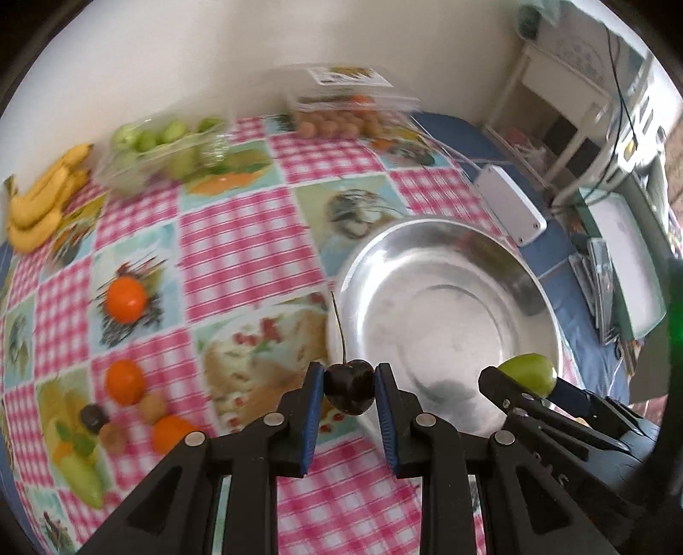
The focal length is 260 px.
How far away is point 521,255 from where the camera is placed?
0.28 metres

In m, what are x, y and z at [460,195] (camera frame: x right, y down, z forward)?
(0.151, -0.139, 0.304)

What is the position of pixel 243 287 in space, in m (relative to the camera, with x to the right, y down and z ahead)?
(-0.085, -0.011, 0.208)

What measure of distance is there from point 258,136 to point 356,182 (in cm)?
16.6

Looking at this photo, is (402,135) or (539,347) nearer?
(539,347)

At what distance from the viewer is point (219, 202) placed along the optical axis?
23.7 centimetres

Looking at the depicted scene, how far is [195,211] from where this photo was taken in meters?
0.23

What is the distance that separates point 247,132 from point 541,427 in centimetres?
43.2

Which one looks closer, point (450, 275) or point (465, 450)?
point (465, 450)

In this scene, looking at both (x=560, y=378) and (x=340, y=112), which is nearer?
(x=560, y=378)

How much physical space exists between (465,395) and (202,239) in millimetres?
277

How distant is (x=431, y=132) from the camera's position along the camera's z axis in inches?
14.79

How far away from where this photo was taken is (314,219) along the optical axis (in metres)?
0.25

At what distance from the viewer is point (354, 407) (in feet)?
0.38

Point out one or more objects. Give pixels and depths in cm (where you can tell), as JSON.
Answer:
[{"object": "dark cherry", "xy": [349, 392], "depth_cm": 11.1}, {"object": "steel bowl", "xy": [448, 273], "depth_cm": 24.3}, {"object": "white box", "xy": [511, 208], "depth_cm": 28.0}, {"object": "dark plum", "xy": [92, 416]}]

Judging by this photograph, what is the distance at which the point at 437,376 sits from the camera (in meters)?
0.20

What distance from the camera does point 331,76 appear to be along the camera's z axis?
0.819ft

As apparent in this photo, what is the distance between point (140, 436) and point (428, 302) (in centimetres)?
27.7
